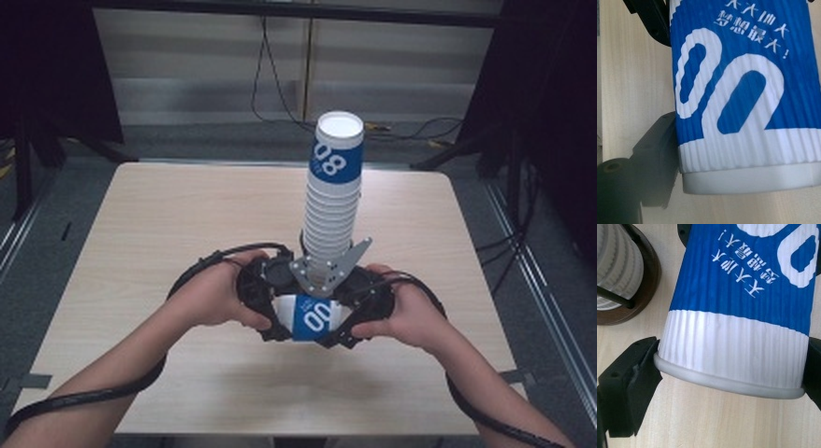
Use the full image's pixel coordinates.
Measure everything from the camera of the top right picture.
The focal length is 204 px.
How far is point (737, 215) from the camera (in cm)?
17.0
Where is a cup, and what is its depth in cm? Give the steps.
Pixel: (749, 93)
Endpoints: (675, 98), (819, 89)
Size in pixels = sqrt((819 - 675)**2 + (98 - 89)**2) = 144 px
Real size ~ 5.0 cm
Depth = focal length * real size / size in pixels = 204 * 5.0 / 144 = 7.1 cm
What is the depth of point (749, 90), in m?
0.066
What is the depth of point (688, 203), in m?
0.175
